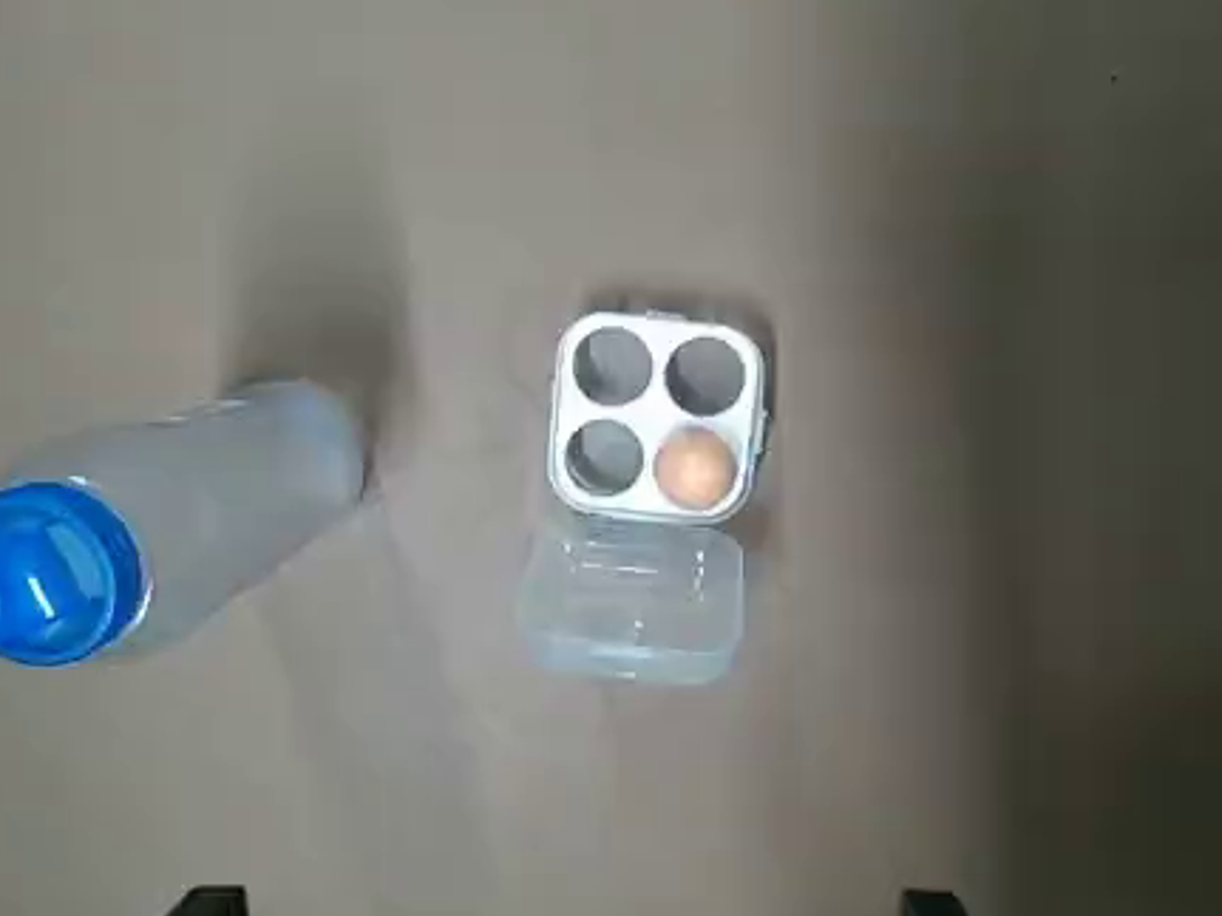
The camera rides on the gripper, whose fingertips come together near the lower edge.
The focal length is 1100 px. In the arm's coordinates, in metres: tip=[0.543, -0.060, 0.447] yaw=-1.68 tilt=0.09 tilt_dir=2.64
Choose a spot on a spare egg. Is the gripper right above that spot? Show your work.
Spare egg: pixel (698, 463)
Spot straight below the gripper: (666, 478)
Offset right in the picture ~ 0.015 m
Offset up in the picture ~ 0.008 m
Picture right, in the arm's axes = (cos(yaw), sin(yaw)) = (cos(-1.68), sin(-1.68)) = (-0.109, -0.994)
Picture up, in the arm's axes = (-sin(yaw), cos(yaw)) = (0.994, -0.109)
Move = offset right * picture right + offset up * picture up = 0.015 * (-0.109, -0.994) + 0.008 * (0.994, -0.109) = (0.006, -0.016) m
Goal = tip + move = (0.543, -0.060) + (0.006, -0.016) = (0.549, -0.076) m
Distance to move = sqrt(0.006**2 + (-0.016)**2) = 0.017 m
Lined up (within 0.02 m)? 0.017 < 0.02, so yes
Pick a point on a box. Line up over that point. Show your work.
Box: pixel (659, 338)
Spot straight below the gripper: (666, 478)
Offset right in the picture ~ -0.005 m
Offset up in the picture ~ 0.069 m
Picture right, in the arm's axes = (cos(yaw), sin(yaw)) = (cos(-1.68), sin(-1.68)) = (-0.109, -0.994)
Picture up, in the arm's axes = (-sin(yaw), cos(yaw)) = (0.994, -0.109)
Move = offset right * picture right + offset up * picture up = -0.005 * (-0.109, -0.994) + 0.069 * (0.994, -0.109) = (0.069, -0.003) m
Goal = tip + move = (0.543, -0.060) + (0.069, -0.003) = (0.612, -0.063) m
Distance to move = sqrt(0.069**2 + (-0.003)**2) = 0.069 m
Lined up already (within 0.02 m)? 0.069 >= 0.02, so no
